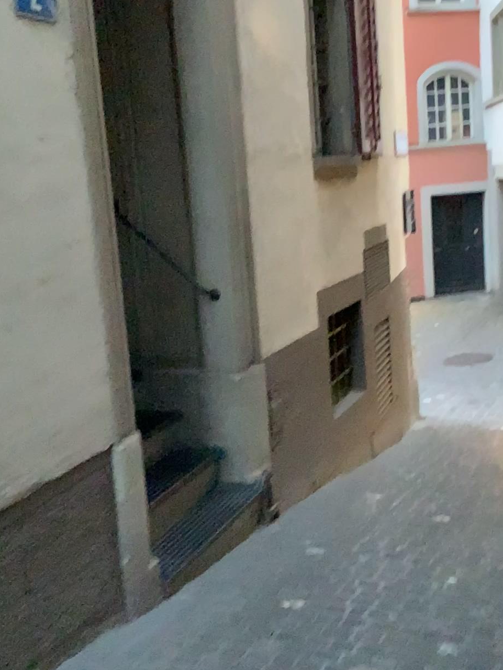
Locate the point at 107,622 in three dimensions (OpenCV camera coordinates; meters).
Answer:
(-0.52, 1.05, 3.24)

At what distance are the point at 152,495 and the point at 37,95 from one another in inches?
79.7

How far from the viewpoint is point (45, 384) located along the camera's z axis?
2915 mm

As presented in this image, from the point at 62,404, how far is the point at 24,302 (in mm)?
401

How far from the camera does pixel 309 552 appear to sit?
4190 millimetres

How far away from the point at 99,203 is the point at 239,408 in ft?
5.20

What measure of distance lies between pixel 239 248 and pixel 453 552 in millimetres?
1844

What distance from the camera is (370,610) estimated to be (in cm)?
349

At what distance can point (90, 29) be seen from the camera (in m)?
3.24

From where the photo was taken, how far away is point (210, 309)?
4.46 meters

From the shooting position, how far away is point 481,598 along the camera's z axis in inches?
144

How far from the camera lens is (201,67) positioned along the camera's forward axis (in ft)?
14.0

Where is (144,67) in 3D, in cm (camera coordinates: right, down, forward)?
(-53, -132, 428)

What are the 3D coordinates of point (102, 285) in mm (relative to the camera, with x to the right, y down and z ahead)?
(-556, -187, 3296)

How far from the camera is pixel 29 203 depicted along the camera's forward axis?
283 centimetres

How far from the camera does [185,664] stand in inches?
118
